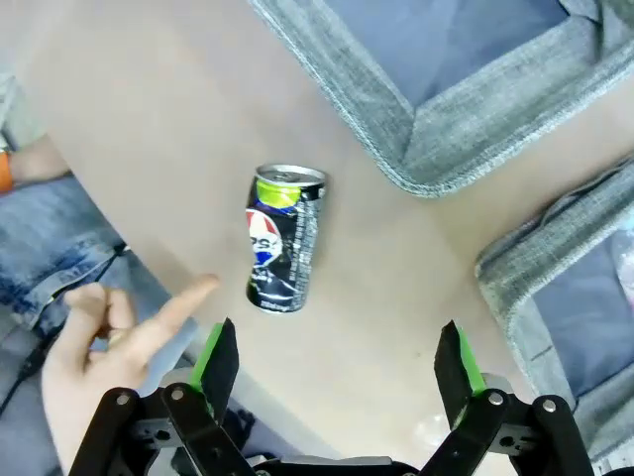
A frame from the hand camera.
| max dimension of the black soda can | 114 millimetres |
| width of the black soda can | 48 millimetres |
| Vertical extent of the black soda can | 47 millimetres |
